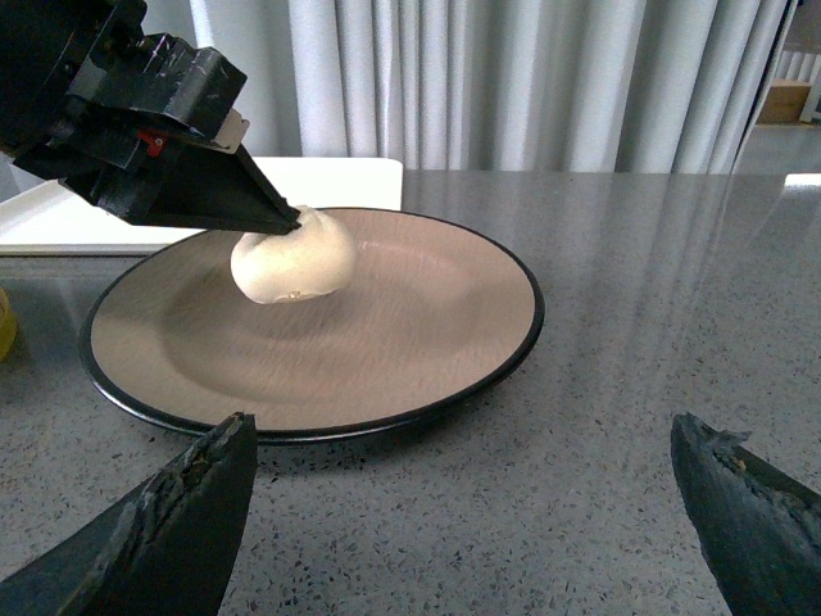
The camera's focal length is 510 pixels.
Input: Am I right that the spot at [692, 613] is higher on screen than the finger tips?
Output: no
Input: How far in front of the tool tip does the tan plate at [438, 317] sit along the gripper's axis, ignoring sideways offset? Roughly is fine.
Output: about 17 cm
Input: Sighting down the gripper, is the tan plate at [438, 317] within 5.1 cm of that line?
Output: no
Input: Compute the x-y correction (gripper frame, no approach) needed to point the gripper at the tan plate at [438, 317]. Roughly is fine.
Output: right: 1 cm and down: 8 cm
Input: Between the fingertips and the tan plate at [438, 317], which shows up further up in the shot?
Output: the tan plate at [438, 317]
